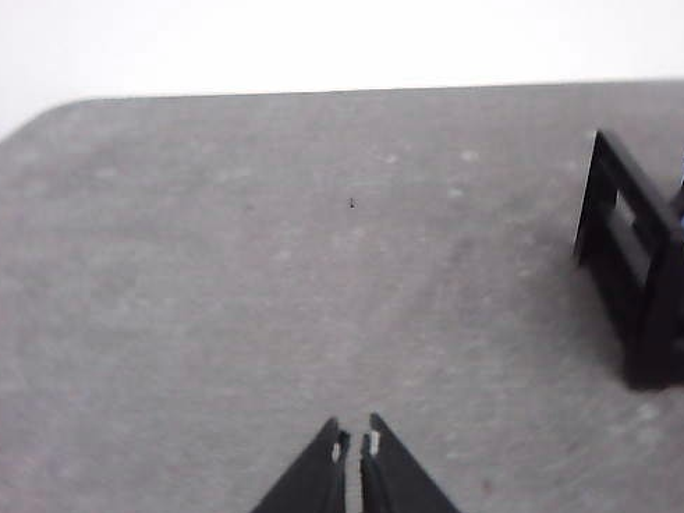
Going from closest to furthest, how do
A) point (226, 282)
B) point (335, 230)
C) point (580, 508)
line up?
1. point (580, 508)
2. point (226, 282)
3. point (335, 230)

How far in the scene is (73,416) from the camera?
29.2cm

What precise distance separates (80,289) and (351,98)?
1.301 feet

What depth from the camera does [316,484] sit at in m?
0.09

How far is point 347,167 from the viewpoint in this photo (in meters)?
0.53

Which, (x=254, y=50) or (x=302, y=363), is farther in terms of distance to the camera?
(x=254, y=50)

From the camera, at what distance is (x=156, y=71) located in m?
0.72

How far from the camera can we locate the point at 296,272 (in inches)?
15.39

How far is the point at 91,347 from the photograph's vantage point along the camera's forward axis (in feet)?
1.10

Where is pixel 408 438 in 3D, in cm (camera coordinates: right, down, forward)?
(2.9, 7.8, 26.9)

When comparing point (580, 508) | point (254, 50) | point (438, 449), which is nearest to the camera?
point (580, 508)

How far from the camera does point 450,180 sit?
1.631ft

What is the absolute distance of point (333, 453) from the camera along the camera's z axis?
4.17 inches

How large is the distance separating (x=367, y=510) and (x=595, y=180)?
30.5 centimetres

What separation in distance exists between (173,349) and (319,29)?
464mm

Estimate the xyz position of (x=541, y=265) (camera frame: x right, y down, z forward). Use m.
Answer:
(0.121, 0.006, 0.383)

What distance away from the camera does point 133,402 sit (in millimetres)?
298

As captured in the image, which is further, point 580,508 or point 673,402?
point 673,402

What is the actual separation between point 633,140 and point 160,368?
1.437 ft

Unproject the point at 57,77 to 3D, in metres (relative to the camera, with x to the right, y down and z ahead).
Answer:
(-0.319, -0.200, 0.731)

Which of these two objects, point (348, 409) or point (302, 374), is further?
point (302, 374)

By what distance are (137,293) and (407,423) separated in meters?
0.19

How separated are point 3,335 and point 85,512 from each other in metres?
0.15
